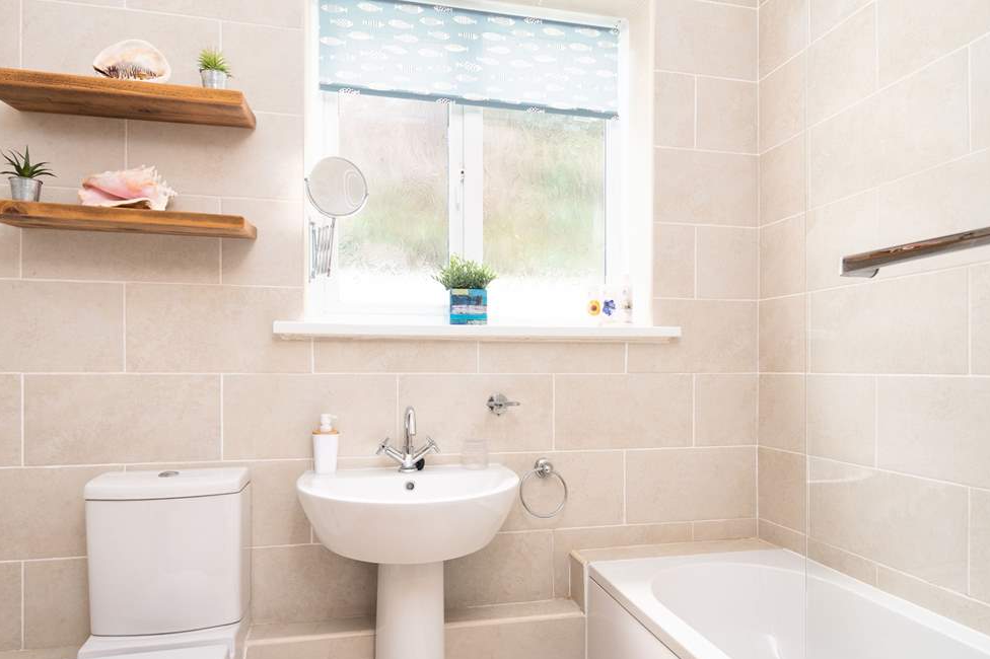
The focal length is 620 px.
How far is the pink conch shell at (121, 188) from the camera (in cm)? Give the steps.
Edges: (80, 186), (175, 192)
Real size ≈ 23.6 cm
Size in pixels = √((175 − 80)² + (192 − 186)²) = 95 px
Depth = focal length × real size / size in pixels = 620 × 23.6 / 95 = 154.0 cm
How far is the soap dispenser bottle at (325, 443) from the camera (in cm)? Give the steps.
Edges: (325, 413), (325, 474)
Real size ≈ 16.6 cm
Size in pixels = 474 − 413 = 61 px
Depth = focal length × real size / size in pixels = 620 × 16.6 / 61 = 168.7 cm
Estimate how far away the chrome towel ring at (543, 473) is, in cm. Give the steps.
Edges: (543, 457), (543, 519)
Real size ≈ 18.8 cm
Size in pixels = 519 − 457 = 62 px
Depth = focal length × real size / size in pixels = 620 × 18.8 / 62 = 188.0 cm
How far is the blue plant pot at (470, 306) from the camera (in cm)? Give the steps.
Edges: (449, 306), (487, 306)
Real size ≈ 11.7 cm
Size in pixels = 487 − 449 = 38 px
Depth = focal length × real size / size in pixels = 620 × 11.7 / 38 = 190.9 cm
